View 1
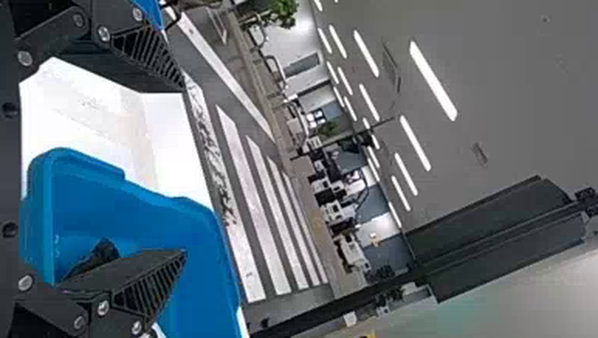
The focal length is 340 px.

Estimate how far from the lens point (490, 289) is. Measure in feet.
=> 7 ft.
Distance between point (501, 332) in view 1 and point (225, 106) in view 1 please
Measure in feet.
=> 12 ft.
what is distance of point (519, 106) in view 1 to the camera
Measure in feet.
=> 10 ft.
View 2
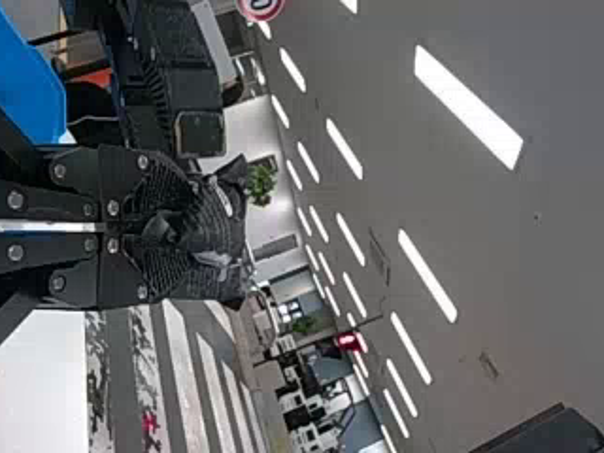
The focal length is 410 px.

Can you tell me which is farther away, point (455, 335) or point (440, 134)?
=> Point (455, 335).
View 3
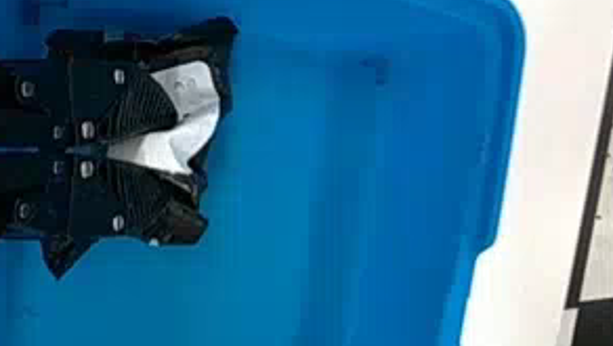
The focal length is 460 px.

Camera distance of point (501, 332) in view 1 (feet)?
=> 6 ft.
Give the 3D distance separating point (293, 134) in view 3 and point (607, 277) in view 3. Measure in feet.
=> 6 ft.
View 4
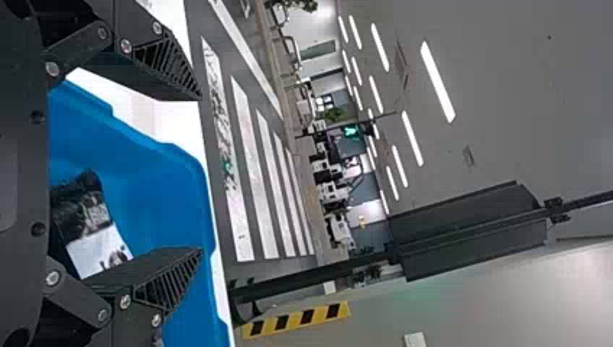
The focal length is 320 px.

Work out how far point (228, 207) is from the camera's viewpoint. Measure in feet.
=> 9 ft.
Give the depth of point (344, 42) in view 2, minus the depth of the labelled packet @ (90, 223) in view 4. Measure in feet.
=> 15 ft.
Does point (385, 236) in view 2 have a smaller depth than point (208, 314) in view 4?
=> No.
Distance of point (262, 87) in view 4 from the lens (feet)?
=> 19 ft.
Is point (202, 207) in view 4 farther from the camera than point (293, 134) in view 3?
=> Yes.
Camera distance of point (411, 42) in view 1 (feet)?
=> 16 ft.
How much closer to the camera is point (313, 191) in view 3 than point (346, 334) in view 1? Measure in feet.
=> 7 ft.
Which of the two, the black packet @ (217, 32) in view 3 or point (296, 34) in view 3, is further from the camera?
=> Point (296, 34) in view 3.
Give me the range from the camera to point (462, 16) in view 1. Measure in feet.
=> 11 ft.
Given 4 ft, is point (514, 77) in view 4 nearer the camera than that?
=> No.
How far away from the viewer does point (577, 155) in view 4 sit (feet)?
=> 8 ft.
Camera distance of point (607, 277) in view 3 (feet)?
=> 6 ft.
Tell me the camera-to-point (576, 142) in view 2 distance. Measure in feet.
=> 7 ft.
